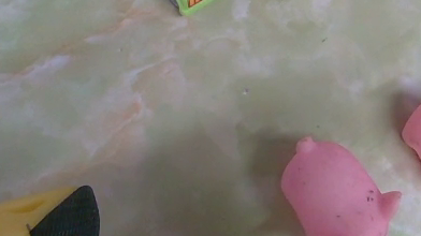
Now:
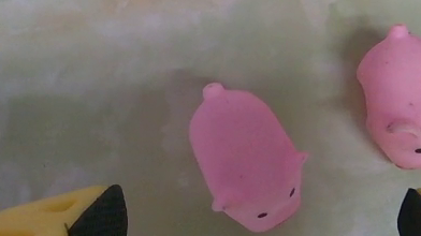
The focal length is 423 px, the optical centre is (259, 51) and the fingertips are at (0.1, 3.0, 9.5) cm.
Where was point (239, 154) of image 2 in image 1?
out of view
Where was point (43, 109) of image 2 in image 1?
out of view
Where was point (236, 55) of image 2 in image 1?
[162, 214]
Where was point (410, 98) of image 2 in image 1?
[336, 210]
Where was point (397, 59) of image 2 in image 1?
[313, 176]
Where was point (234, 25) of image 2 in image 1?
[149, 182]
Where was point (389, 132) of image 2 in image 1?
out of view
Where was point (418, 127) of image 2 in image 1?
out of view
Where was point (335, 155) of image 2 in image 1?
out of view
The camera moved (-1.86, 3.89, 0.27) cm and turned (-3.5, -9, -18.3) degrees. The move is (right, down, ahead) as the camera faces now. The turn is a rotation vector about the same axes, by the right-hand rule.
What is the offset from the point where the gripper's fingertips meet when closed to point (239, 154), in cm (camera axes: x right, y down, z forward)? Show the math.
Same point in image 1: out of view, so can't triangulate
Estimated depth: about 13.0 cm
Right of the camera = (x - centre x) * depth / focal length = (239 - 259) * 13.0 / 423 = -0.6 cm
Down from the camera = (y - centre y) * depth / focal length = (154 - 51) * 13.0 / 423 = 3.2 cm
From the fingertips = (right, down, depth) - fingertips = (-0.6, 3.2, 13.0) - (0.1, 3.0, 9.5) = (-0.7, 0.2, 3.5) cm
If I closed now, would that point be between the fingertips? no
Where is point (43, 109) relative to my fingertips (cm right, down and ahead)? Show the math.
Same point in image 1: out of view, so can't triangulate
Estimated depth: about 15.0 cm
Right of the camera = (x - centre x) * depth / focal length = (43 - 259) * 15.0 / 423 = -7.7 cm
Down from the camera = (y - centre y) * depth / focal length = (109 - 51) * 15.0 / 423 = 2.1 cm
From the fingertips = (right, down, depth) - fingertips = (-7.7, 2.1, 15.0) - (0.1, 3.0, 9.5) = (-7.8, -0.9, 5.5) cm
If I closed now, would that point be between the fingertips? no
